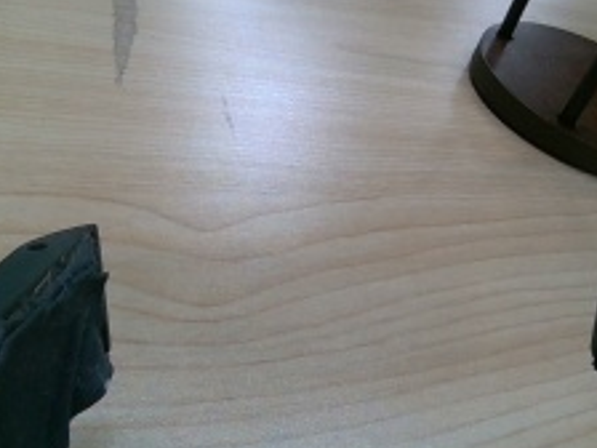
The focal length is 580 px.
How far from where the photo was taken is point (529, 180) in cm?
21.2

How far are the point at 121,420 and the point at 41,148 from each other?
85 mm

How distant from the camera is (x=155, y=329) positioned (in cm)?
12.9

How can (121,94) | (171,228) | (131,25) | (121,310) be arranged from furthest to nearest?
(131,25) → (121,94) → (171,228) → (121,310)

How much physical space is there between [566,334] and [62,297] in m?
0.138

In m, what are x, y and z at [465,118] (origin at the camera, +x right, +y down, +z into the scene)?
(0.066, -0.042, 0.231)

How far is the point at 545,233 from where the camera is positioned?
0.192 m

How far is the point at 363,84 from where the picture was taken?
0.230m

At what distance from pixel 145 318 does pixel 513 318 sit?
0.325ft

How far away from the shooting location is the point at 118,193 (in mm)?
155

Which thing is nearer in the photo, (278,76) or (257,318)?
(257,318)

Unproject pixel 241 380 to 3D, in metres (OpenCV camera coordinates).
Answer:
(-0.013, 0.034, 0.125)

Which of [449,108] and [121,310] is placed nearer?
[121,310]

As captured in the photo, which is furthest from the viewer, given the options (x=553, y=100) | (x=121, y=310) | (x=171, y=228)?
(x=553, y=100)

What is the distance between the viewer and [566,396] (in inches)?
5.71

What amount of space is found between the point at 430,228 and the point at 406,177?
0.076 feet

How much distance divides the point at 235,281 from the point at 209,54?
0.107 metres

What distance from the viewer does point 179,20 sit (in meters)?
0.229

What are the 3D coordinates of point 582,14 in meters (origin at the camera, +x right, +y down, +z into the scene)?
(0.174, -0.128, 0.359)

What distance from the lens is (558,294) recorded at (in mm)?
172

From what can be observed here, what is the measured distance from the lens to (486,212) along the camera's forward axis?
0.191 metres

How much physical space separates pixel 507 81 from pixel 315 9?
9.1cm

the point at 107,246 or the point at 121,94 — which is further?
the point at 121,94
